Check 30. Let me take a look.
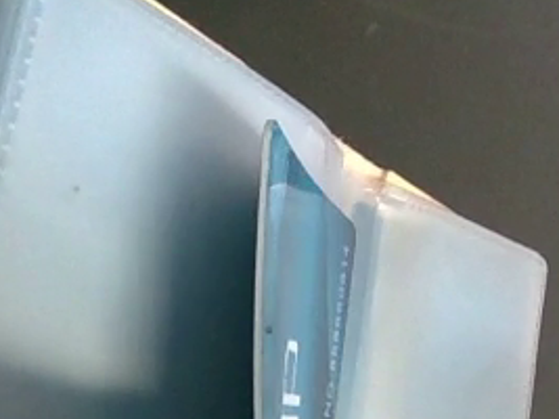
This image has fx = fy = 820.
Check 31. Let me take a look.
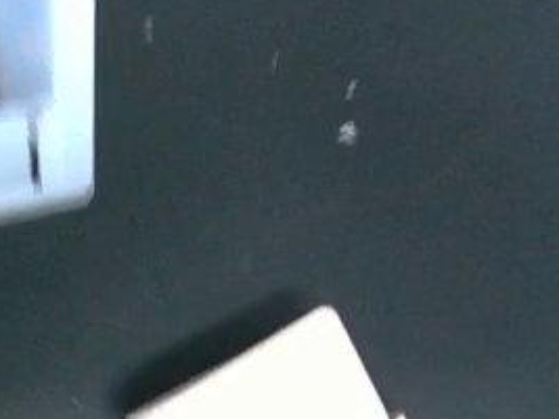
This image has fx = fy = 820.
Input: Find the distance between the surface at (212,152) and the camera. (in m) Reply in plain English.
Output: I'd estimate 0.289 metres.
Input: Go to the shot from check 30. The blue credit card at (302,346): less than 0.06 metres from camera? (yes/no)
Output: No
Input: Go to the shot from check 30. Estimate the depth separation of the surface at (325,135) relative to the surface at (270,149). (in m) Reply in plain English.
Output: 0.035 metres, approximately.
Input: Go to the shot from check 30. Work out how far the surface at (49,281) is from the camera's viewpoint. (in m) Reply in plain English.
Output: I'd say 0.087 metres.
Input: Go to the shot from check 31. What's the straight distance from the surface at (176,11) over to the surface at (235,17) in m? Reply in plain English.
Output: Approximately 0.024 metres.
